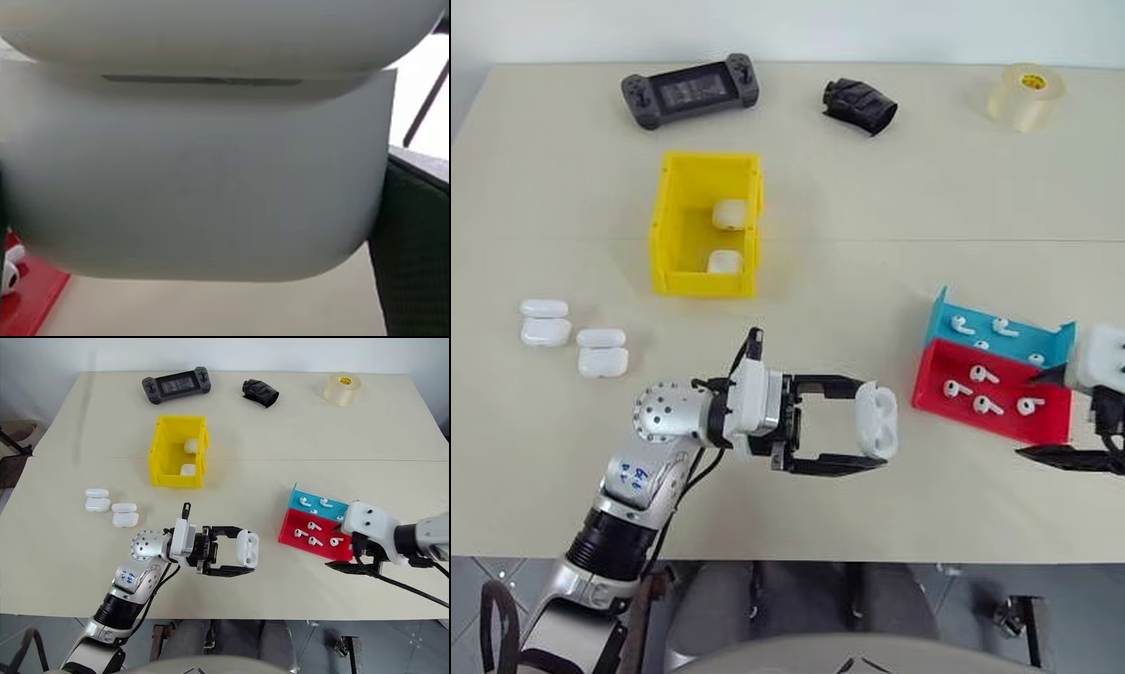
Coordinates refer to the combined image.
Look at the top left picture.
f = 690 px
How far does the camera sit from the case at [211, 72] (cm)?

Around 7.7 centimetres.

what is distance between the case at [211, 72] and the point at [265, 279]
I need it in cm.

Around 3.0 centimetres.

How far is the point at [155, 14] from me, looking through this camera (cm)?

Around 7.1 centimetres.

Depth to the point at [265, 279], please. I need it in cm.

Around 9.1 centimetres.

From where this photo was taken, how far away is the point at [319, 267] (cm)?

Around 9.1 centimetres.

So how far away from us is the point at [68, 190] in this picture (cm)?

Around 8.4 centimetres.

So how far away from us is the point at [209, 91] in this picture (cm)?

Around 8.1 centimetres.

